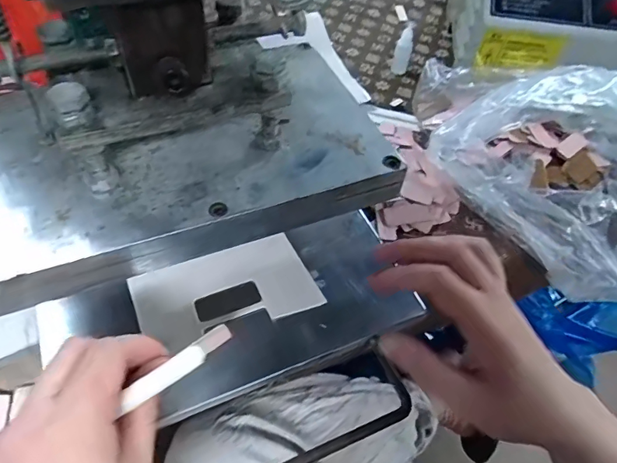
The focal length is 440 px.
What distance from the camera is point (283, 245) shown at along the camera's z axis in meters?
0.374

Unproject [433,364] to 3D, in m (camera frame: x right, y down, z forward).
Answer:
(0.079, 0.084, 0.277)

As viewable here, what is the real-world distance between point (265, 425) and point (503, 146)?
0.436m

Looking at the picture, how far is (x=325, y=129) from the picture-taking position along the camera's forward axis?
1.092 feet

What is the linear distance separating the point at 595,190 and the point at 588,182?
13mm

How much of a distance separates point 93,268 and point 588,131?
60.4 centimetres

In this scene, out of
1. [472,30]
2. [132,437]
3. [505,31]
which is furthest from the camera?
[472,30]

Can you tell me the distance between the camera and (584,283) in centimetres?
51.2

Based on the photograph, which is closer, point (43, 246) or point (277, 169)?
point (43, 246)

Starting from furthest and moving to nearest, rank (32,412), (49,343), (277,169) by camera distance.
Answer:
1. (49,343)
2. (277,169)
3. (32,412)

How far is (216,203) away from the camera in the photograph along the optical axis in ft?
0.935

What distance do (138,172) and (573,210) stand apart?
475mm

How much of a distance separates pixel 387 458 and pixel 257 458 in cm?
19.8

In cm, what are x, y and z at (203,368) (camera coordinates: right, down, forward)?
(-9.3, 12.1, 38.9)

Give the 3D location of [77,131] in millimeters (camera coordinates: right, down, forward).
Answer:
(-128, -55, 244)

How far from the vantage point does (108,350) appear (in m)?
0.235

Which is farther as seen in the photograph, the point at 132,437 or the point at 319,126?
the point at 319,126

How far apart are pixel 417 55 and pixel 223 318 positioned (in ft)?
1.886

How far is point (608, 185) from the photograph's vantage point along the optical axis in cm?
52.9

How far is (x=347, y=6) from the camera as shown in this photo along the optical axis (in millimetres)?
765

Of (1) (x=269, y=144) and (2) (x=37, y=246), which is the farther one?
(1) (x=269, y=144)

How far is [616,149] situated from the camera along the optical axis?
0.557 m

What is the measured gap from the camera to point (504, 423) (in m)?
0.272
